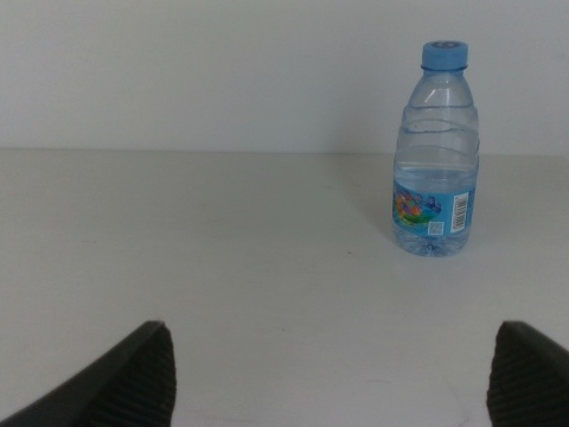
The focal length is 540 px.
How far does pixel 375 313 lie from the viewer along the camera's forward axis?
0.39 meters

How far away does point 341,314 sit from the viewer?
387 millimetres

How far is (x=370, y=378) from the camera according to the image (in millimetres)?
331

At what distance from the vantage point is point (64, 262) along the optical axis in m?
0.46

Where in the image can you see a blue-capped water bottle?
(436, 155)

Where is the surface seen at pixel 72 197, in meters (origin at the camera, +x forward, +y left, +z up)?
(0.568, 0.219, 0.017)

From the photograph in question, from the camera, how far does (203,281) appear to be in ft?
1.41

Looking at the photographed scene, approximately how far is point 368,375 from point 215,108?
1.352 feet

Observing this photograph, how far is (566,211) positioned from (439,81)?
0.699 ft

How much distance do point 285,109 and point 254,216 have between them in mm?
175

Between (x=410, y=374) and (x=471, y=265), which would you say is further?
(x=471, y=265)

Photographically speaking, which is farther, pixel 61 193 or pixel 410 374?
pixel 61 193

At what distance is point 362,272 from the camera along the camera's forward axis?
0.43m

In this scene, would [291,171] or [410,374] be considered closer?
[410,374]

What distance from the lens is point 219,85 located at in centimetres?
63.4

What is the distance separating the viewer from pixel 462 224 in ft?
1.39

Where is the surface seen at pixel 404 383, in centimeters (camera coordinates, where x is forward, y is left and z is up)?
(32.4, -7.3, -10.3)

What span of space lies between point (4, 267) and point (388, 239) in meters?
0.33
